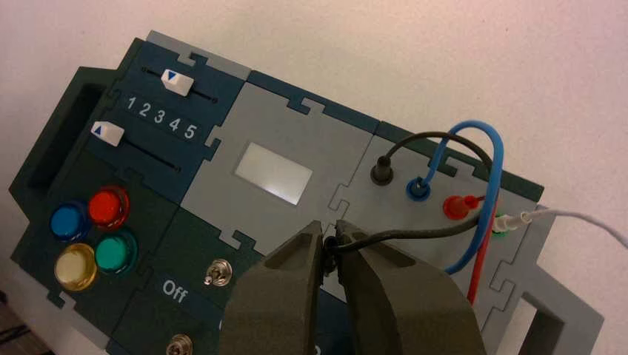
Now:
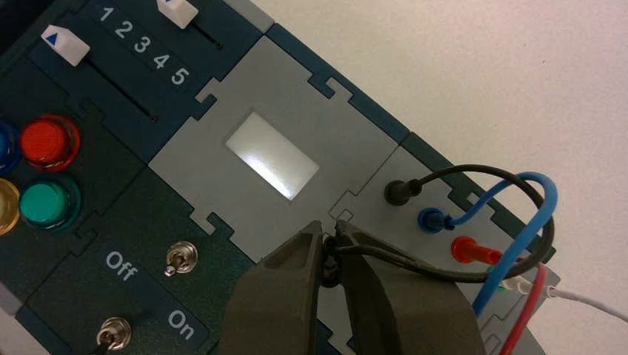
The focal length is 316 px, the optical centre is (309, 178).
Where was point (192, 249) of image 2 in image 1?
[226, 264]
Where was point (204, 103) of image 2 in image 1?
[212, 146]
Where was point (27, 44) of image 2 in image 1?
[83, 141]
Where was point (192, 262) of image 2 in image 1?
[228, 275]
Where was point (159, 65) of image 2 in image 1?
[174, 128]
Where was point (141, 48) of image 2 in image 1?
[159, 119]
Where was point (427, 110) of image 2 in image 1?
[411, 103]
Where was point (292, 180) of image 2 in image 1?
[293, 187]
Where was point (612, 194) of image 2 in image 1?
[620, 128]
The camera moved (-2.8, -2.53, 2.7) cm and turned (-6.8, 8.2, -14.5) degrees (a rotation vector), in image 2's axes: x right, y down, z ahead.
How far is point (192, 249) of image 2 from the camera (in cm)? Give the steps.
In image 1: (226, 264)
Lens distortion: small
With the camera's turn undone = (226, 264) rotated by (6.8, -8.2, 14.5) degrees = (163, 199)
Parallax in y = 199 - 249 = -50 px
Pixels from centre = 199 - 178 = 21 px
Depth = (focal length * move down - pixels from centre * move ahead) / parallax = (316 * (-2.53) - 21 * 2.7) / (-50) = (-799.48 - 56.7) / (-50) = -856.18 / (-50) = 17.1 cm
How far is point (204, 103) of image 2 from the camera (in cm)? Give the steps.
In image 1: (212, 146)
Lens distortion: small
With the camera's turn undone = (212, 146) rotated by (6.8, -8.2, 14.5) degrees = (174, 74)
Parallax in x = 174 - 204 = -30 px
Pixels from centre = 174 - 309 = -135 px
Depth = (focal length * move right - pixels from centre * move ahead) / parallax = (316 * (-2.8) - (-135) * 2.7) / (-30) = (-884.8 - (-364.5)) / (-30) = -520.3 / (-30) = 17.3 cm
